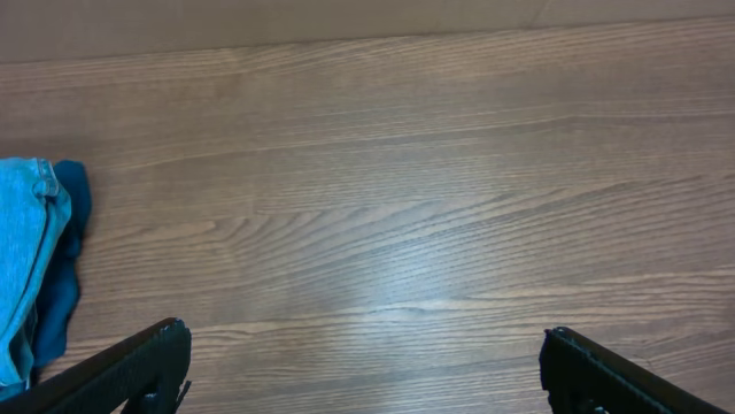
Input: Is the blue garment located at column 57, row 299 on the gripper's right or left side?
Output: Left.
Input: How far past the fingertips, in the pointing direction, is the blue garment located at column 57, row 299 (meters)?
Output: 0.237 m.
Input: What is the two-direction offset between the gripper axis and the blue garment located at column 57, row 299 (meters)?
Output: 0.331 m to the left, then 0.187 m down.
